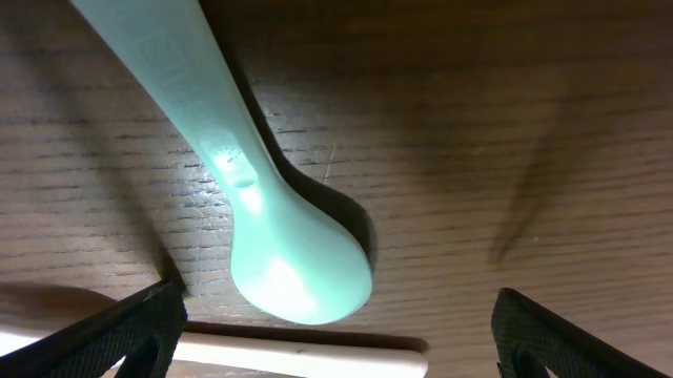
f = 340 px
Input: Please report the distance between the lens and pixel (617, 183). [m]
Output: ~0.08 metres.
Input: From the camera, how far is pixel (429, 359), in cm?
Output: ~14 centimetres.
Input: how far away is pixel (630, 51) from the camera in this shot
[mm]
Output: ~62 millimetres.
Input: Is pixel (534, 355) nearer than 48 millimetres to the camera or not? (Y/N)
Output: N.
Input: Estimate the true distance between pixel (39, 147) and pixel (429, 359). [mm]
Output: ~145 millimetres.
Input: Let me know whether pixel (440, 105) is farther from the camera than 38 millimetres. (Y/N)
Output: Y.
